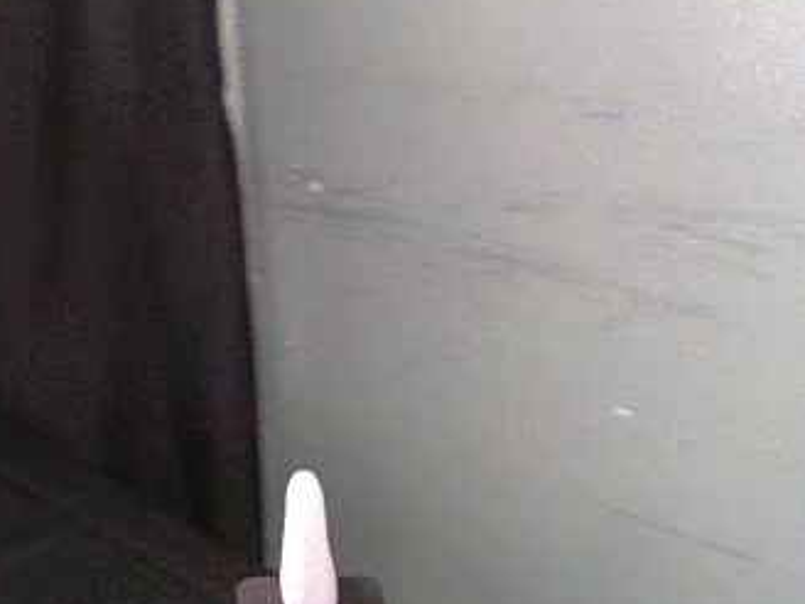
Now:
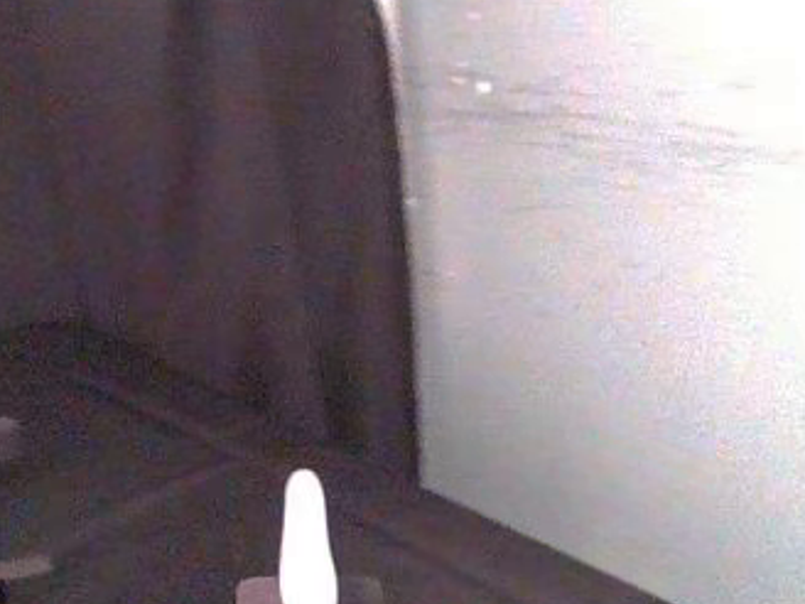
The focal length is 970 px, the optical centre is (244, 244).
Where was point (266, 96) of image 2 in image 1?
[127, 182]
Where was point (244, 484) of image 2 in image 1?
[91, 546]
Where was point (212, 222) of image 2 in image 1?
[76, 292]
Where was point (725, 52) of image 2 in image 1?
[505, 181]
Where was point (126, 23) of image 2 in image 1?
[1, 115]
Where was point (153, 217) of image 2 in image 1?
[21, 287]
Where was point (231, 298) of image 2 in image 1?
[92, 360]
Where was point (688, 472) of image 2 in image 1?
[476, 524]
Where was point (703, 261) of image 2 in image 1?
[488, 349]
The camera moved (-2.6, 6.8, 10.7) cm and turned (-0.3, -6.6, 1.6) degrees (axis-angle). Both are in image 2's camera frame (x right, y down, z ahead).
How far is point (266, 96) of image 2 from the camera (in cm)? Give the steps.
In image 1: (127, 182)
Lens distortion: small
Corrected for the turn = (127, 182) rotated by (0.3, 6.6, -1.6) degrees = (238, 179)
Disparity in y = 179 - 96 = 83 px
Pixels from centre = 179 - 244 = -65 px
Depth = (focal length × move down - pixels from centre × move ahead) / disparity = (970 × 6.8 - (-65) × 10.7) / 83 = (6596 - (-695.5)) / 83 = 7291.5 / 83 = 87.8 cm
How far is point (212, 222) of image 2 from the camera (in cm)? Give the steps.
In image 1: (76, 292)
Lens distortion: small
Corrected for the turn = (76, 292) rotated by (0.3, 6.6, -1.6) degrees = (191, 289)
Disparity in y = 289 - 222 = 67 px
Pixels from centre = 289 - 244 = 45 px
Depth = (focal length × move down - pixels from centre × move ahead) / disparity = (970 × 6.8 - 45 × 10.7) / 67 = (6596 - 481.5) / 67 = 6114.5 / 67 = 91.3 cm
